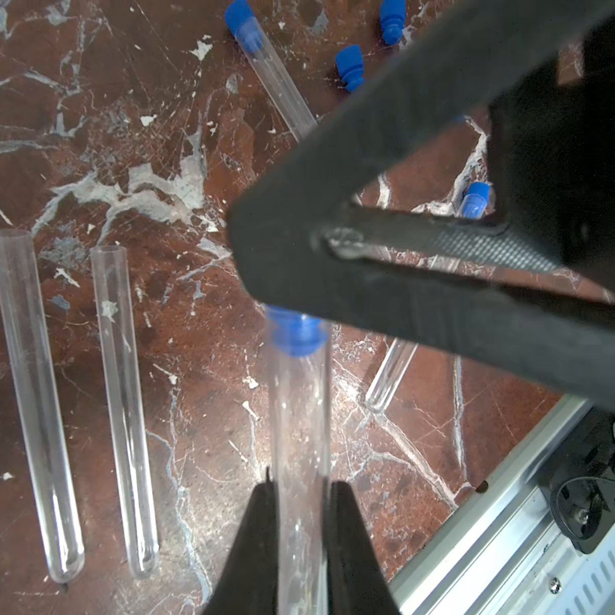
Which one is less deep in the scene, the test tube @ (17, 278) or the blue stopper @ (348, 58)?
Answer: test tube
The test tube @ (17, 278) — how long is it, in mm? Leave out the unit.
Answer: 157
